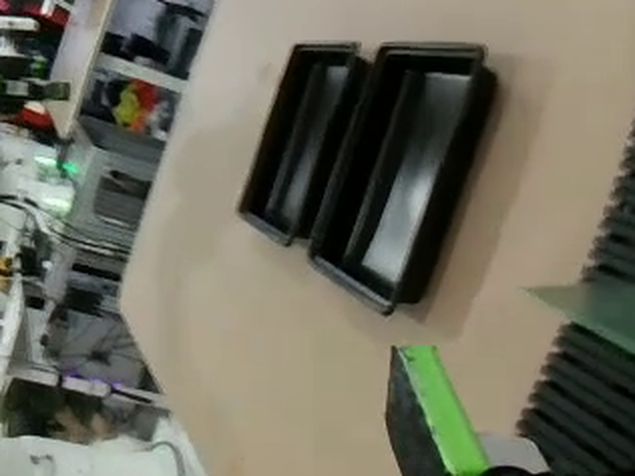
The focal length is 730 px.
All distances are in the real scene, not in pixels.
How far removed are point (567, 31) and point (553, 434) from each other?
9.71 inches

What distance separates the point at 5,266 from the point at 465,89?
2.714 m

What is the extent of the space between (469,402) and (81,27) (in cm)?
265.7

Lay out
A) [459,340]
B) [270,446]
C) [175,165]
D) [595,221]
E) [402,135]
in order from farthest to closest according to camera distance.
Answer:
[175,165] → [270,446] → [402,135] → [459,340] → [595,221]

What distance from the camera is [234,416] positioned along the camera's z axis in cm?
69.6

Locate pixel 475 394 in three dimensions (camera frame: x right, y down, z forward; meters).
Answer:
(0.098, 0.096, 0.435)

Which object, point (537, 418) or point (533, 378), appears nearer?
point (537, 418)

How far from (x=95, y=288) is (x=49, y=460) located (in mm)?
1861

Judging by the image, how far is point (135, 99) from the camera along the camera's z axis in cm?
417.3

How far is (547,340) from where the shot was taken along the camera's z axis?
1.304 ft

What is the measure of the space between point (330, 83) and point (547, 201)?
328 mm

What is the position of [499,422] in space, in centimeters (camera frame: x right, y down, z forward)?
(10.8, 10.9, 41.1)

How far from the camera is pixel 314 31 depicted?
0.767 meters

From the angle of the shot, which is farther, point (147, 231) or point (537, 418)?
point (147, 231)

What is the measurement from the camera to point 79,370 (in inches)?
122.57

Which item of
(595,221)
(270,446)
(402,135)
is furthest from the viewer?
(270,446)

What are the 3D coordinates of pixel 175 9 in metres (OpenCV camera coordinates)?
(-0.807, -1.331, 4.019)

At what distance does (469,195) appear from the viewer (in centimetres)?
48.6

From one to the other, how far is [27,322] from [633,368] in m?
2.863

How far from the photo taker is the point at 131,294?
1.100 meters

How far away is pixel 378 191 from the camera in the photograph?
1.879ft

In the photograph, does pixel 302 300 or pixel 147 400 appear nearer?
pixel 302 300

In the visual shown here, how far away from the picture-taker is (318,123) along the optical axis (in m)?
0.702
